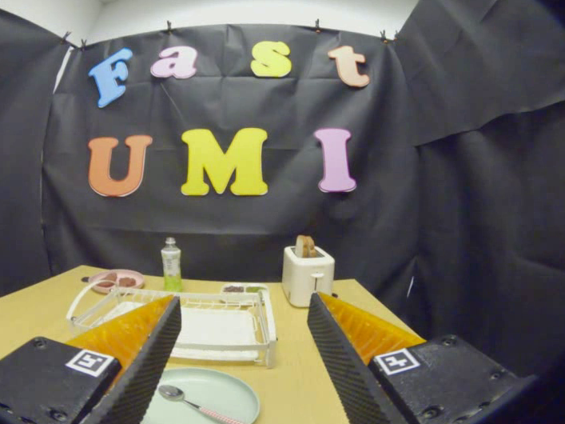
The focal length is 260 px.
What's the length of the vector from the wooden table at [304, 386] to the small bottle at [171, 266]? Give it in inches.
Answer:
22.6
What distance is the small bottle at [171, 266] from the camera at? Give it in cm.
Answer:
73.5
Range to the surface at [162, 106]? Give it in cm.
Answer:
93.7
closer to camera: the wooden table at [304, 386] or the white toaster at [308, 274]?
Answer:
wooden table
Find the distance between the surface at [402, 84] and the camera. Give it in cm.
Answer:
105.7
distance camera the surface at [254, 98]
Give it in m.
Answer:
0.992
